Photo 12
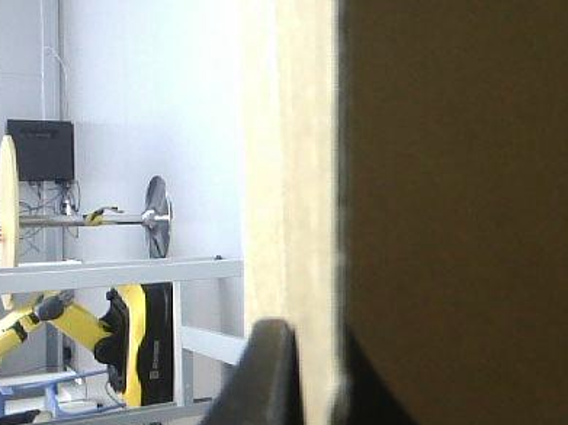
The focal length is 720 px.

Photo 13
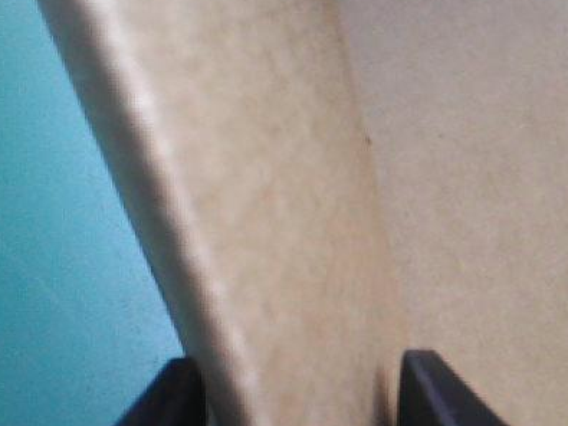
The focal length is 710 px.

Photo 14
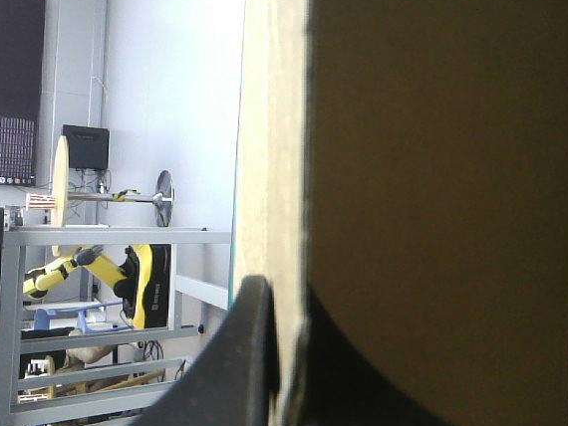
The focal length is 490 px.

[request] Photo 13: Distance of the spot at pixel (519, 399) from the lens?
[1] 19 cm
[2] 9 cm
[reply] 1
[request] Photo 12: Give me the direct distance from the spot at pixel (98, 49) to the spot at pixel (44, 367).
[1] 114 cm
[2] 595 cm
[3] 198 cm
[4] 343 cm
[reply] 3
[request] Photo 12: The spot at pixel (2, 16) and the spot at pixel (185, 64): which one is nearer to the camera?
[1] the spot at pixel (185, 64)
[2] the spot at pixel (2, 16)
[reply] 1
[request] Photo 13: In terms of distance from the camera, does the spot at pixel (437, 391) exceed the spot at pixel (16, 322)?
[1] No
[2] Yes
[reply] 1
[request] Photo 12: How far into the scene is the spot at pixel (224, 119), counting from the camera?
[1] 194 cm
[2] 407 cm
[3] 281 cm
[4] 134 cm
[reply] 3
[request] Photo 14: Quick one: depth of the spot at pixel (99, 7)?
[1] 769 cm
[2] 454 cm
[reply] 2
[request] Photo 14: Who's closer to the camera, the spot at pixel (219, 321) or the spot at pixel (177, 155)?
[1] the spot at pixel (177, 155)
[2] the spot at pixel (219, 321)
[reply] 2
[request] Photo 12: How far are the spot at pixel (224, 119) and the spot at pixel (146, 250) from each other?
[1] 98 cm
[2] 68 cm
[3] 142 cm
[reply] 1
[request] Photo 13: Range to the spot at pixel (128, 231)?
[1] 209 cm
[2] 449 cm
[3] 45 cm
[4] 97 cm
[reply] 3
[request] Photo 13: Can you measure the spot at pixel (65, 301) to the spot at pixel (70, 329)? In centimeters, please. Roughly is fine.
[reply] 2 cm
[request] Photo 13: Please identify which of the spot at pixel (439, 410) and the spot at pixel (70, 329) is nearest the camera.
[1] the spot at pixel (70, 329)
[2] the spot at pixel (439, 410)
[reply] 2
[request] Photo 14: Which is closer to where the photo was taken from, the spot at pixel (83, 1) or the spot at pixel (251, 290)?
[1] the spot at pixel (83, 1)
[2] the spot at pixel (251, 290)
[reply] 2
